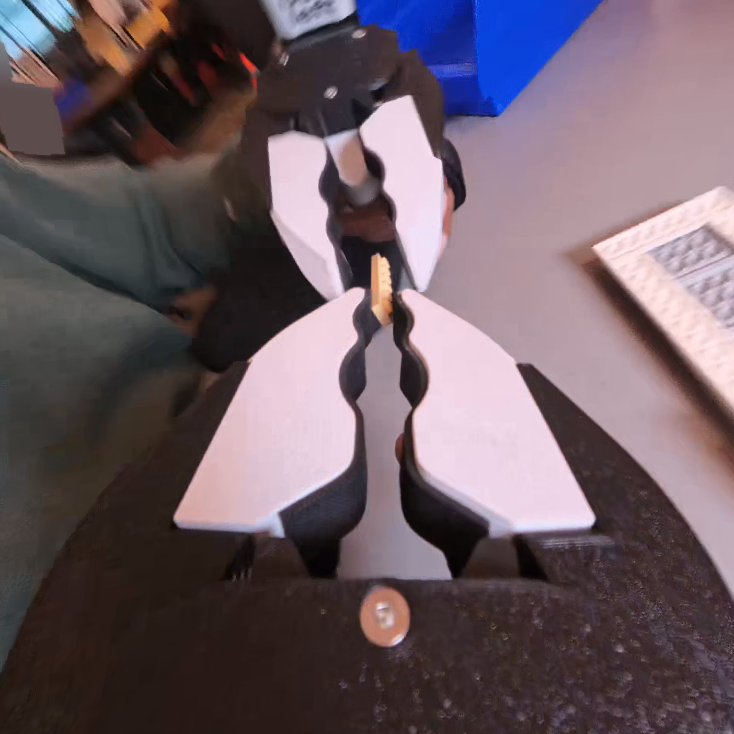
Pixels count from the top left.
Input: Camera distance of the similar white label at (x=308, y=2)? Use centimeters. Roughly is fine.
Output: roughly 18 cm
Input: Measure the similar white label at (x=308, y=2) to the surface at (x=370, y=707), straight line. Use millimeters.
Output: roughly 245 mm
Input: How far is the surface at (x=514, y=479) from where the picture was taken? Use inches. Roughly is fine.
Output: roughly 3 in
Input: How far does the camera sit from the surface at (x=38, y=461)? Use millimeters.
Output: roughly 239 mm
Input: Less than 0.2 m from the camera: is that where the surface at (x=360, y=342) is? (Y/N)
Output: Y
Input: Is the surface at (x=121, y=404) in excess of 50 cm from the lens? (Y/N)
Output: N
